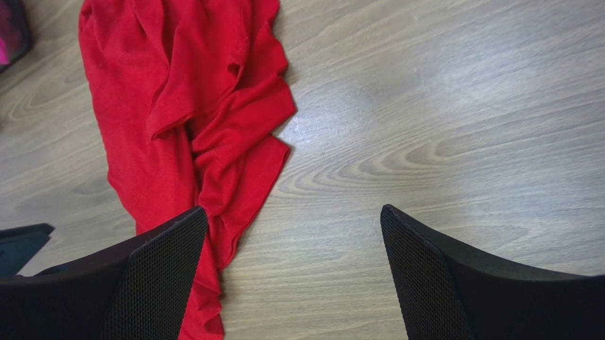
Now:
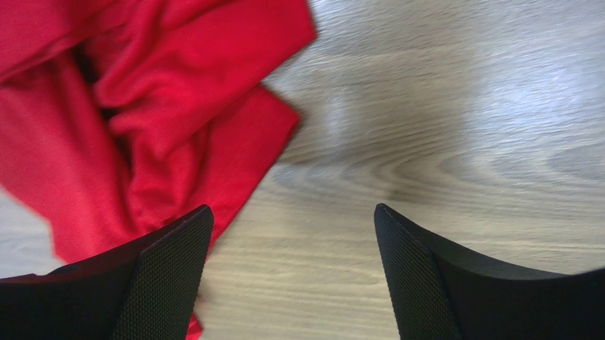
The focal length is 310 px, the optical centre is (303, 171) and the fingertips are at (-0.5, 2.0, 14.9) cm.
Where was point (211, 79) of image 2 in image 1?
[249, 130]
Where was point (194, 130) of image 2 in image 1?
[238, 155]
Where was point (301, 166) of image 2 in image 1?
[291, 178]
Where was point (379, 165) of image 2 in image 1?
[331, 171]
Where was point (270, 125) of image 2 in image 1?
[275, 155]
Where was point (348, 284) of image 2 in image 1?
[324, 261]
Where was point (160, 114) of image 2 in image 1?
[223, 148]
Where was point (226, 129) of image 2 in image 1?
[253, 161]
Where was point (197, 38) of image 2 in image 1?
[244, 114]
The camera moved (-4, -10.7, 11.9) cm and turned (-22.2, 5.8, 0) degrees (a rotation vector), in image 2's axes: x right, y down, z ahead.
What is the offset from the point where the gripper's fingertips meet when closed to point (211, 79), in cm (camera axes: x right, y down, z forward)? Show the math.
Same point in image 1: (249, 130)
Lens distortion: small
Corrected for the turn = (249, 130) rotated by (22.2, -5.8, 0) degrees = (205, -9)
Disparity in y = -9 - 79 = -88 px
Pixels from centre = -9 - 171 = -180 px
Depth = (focal length * move down - pixels from centre * move ahead) / disparity = (310 * (-10.7) - (-180) * 11.9) / (-88) = (-3317 - (-2142)) / (-88) = -1175 / (-88) = 13.4 cm
Right of the camera = (x - centre x) * depth / focal length = (211 - 303) * 13.4 / 310 = -4.0 cm
Down from the camera = (y - centre y) * depth / focal length = (79 - 171) * 13.4 / 310 = -4.0 cm
From the fingertips = (right, down, depth) - fingertips = (-4.0, -4.0, 13.4) - (-0.5, 2.0, 14.9) = (-3.5, -6.0, -1.5) cm
Between the fingers? no
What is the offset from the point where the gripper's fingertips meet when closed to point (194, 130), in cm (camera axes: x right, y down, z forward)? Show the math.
Same point in image 1: (238, 155)
Lens distortion: small
Corrected for the turn = (238, 155) rotated by (22.2, -5.8, 0) degrees = (195, 23)
Disparity in y = 23 - 130 = -107 px
Pixels from centre = 23 - 171 = -148 px
Depth = (focal length * move down - pixels from centre * move ahead) / disparity = (310 * (-10.7) - (-148) * 11.9) / (-107) = (-3317 - (-1761.2)) / (-107) = -1555.8 / (-107) = 14.5 cm
Right of the camera = (x - centre x) * depth / focal length = (194 - 303) * 14.5 / 310 = -5.1 cm
Down from the camera = (y - centre y) * depth / focal length = (130 - 171) * 14.5 / 310 = -1.9 cm
From the fingertips = (right, down, depth) - fingertips = (-5.1, -1.9, 14.5) - (-0.5, 2.0, 14.9) = (-4.6, -3.9, -0.4) cm
Between the fingers? no
